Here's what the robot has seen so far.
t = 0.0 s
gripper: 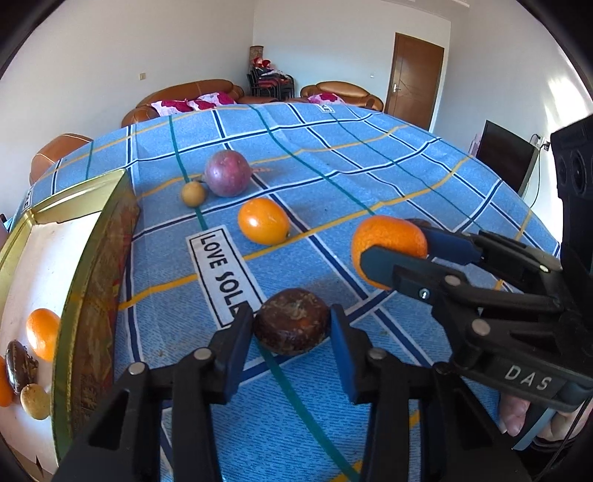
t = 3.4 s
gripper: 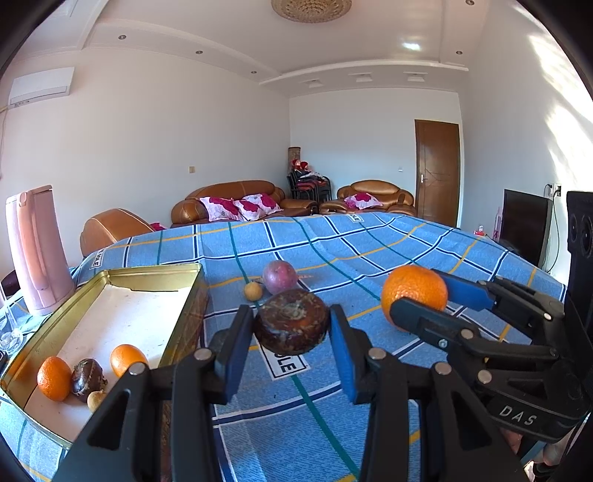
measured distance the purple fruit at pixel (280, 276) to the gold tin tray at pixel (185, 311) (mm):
136
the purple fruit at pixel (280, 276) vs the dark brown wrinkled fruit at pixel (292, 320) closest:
dark brown wrinkled fruit
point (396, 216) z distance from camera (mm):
566
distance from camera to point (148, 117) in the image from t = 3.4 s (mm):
1902
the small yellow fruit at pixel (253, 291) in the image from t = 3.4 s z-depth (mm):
302
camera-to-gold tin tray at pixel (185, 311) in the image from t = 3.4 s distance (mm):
202
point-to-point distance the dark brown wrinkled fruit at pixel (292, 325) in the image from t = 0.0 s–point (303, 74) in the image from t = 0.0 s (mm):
4396
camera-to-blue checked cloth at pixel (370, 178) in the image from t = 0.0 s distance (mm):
283
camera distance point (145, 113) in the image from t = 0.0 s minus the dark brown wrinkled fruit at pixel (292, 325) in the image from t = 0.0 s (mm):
1546
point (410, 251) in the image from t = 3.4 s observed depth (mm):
431
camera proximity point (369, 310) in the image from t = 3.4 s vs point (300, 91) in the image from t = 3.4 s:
point (369, 310) in the image from t = 3.4 s
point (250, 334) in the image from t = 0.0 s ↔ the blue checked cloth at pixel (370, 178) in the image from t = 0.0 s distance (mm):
262
